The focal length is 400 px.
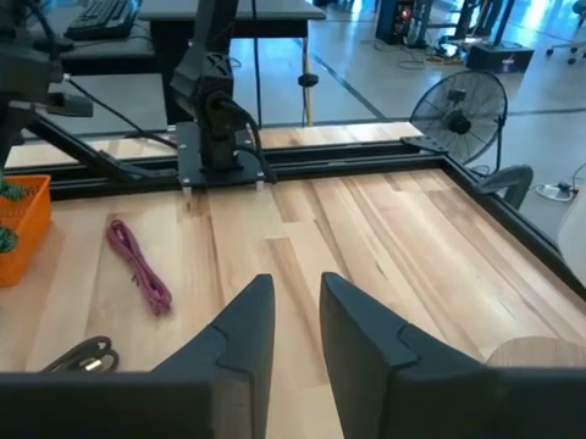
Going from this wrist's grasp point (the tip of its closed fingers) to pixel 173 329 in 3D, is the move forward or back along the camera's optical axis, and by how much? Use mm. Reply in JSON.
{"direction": "forward", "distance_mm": 268}

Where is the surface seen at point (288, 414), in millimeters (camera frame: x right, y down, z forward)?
(-4, 159, 322)

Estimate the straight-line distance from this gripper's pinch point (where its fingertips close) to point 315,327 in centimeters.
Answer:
30.0

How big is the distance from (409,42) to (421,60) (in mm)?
393

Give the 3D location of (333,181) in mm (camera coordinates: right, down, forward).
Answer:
(62, -60, 624)

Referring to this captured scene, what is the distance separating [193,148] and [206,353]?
599 millimetres

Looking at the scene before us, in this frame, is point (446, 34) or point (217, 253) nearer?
point (217, 253)

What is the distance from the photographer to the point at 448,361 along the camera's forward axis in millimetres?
63

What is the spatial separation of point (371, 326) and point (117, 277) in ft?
1.345

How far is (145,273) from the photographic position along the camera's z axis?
0.420 metres

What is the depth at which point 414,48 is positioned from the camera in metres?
4.726

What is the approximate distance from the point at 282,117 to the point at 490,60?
2.255 meters

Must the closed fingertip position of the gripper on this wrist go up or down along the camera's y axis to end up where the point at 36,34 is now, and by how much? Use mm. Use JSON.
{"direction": "up", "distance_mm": 196}

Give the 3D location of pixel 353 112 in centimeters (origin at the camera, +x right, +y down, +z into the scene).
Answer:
(45.8, -82.4, 310.4)

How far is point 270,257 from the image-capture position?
471 mm

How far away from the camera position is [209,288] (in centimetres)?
42.3

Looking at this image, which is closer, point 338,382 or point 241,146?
point 338,382

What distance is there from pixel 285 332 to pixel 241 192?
0.255 metres

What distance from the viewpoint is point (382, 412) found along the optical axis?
6.9 cm

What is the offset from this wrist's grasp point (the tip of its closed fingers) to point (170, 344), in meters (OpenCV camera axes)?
(-0.118, 0.099, 0.253)

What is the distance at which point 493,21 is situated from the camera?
4.194m

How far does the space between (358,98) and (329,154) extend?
114.31 inches

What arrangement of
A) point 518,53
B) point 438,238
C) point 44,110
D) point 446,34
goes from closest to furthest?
1. point 44,110
2. point 438,238
3. point 518,53
4. point 446,34

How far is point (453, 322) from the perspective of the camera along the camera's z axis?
0.415m

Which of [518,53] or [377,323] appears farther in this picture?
[518,53]

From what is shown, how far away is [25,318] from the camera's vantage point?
0.370 meters

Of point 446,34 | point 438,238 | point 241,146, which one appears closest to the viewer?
point 438,238
